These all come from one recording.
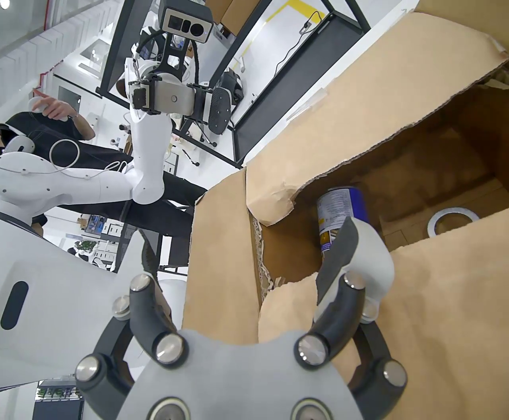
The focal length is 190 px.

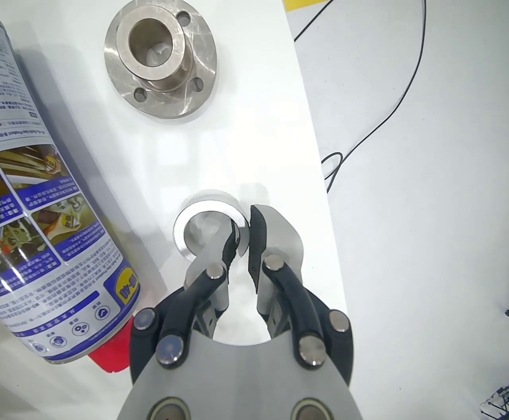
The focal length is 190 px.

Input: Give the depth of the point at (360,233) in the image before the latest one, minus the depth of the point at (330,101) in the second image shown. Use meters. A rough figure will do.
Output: -0.56 m.
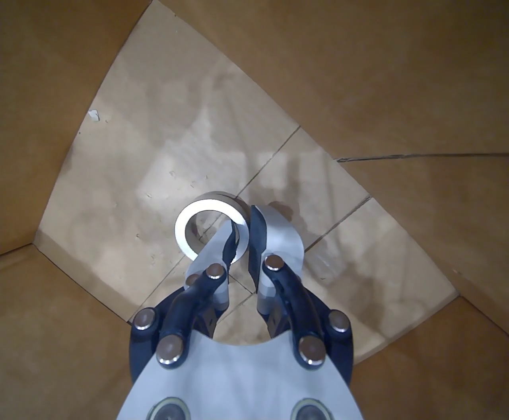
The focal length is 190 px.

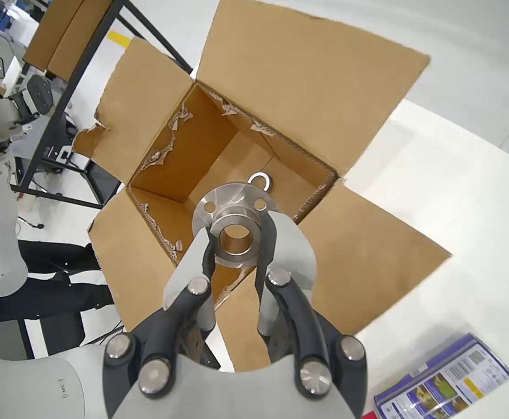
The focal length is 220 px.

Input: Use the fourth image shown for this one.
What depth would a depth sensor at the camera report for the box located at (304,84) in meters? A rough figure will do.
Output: 0.26 m.
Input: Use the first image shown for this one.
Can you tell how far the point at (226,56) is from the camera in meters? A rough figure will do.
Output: 0.63 m.
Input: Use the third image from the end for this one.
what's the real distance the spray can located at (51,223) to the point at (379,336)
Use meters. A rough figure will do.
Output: 1.47 m.
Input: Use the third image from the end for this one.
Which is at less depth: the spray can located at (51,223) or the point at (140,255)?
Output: The spray can located at (51,223).
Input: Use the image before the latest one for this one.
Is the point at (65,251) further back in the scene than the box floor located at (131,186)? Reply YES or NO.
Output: YES.
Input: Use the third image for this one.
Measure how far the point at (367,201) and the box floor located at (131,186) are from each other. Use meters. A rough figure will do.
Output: 0.17 m.
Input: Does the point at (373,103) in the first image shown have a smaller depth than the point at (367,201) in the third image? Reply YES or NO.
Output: NO.
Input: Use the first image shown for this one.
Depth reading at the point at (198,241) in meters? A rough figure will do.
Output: 0.30 m.
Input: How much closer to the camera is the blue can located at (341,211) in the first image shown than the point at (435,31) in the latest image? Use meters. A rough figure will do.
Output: 0.67 m.
